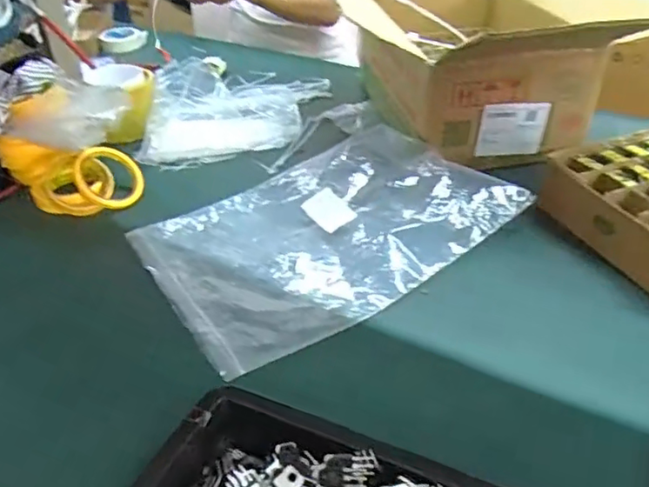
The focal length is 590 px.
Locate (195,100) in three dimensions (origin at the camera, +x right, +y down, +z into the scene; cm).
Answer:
(-23.0, -25.5, 104.8)

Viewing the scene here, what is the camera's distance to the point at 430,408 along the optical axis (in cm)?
52.9

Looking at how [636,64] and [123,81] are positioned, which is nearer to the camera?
[123,81]

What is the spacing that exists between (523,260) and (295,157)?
412 mm

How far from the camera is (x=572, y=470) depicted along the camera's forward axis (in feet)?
1.566

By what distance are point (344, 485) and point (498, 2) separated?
1.025 m

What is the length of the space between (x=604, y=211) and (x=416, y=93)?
1.039ft

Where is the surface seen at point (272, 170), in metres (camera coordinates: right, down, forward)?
(-0.081, -0.115, 0.923)

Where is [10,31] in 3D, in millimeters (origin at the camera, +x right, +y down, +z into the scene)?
(-531, -358, 993)

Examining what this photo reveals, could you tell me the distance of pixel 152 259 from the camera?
0.715 metres

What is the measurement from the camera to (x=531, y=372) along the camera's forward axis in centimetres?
57.7

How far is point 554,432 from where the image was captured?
1.647 ft

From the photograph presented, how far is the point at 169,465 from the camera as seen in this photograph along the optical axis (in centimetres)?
43.1

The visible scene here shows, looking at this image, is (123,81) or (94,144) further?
(123,81)

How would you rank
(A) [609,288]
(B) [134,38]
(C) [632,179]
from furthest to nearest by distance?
1. (B) [134,38]
2. (C) [632,179]
3. (A) [609,288]

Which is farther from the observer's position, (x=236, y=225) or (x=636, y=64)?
(x=636, y=64)

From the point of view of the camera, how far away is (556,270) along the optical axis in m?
0.671

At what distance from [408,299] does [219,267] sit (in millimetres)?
231

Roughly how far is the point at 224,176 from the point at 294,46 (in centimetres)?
78.2

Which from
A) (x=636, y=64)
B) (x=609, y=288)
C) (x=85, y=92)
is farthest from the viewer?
(x=636, y=64)

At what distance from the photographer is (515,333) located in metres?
0.616

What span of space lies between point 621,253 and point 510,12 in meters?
0.673

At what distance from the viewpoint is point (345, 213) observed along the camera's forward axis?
766mm
